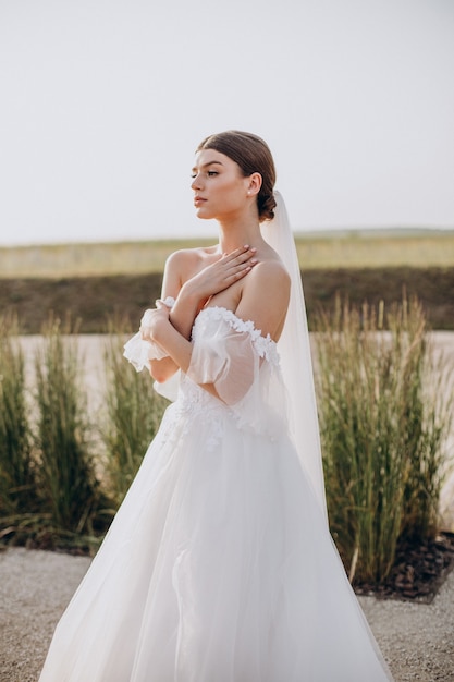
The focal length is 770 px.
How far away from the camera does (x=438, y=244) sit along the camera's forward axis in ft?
107

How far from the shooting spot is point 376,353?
4430mm

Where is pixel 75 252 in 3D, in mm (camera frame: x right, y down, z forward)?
(-7276, -4266, 37219)

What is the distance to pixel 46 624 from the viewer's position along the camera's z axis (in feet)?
12.7

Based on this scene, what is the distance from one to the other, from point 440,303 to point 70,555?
74.9 feet

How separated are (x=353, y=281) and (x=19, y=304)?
12.4 meters

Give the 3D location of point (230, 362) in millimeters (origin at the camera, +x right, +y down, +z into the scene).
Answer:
(11, 68, 2494)

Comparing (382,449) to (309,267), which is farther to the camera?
(309,267)

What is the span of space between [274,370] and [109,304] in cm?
2657

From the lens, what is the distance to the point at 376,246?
33875 mm

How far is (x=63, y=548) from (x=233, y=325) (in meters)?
3.13

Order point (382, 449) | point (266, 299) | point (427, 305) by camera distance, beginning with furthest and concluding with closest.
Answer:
1. point (427, 305)
2. point (382, 449)
3. point (266, 299)

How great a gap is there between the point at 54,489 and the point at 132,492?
2663mm

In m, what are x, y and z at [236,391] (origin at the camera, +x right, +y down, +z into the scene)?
(0.03, 0.17, 2.54)

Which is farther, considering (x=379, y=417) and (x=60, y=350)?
(x=60, y=350)

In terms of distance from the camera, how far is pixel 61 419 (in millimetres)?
5281

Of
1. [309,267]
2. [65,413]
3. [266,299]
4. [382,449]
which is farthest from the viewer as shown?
[309,267]

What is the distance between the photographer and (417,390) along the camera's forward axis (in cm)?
448

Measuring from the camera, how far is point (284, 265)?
108 inches

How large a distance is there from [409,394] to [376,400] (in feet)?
0.83

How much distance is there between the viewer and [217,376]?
8.24 ft

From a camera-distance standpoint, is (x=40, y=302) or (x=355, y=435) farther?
(x=40, y=302)

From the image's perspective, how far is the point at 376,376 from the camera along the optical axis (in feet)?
14.1
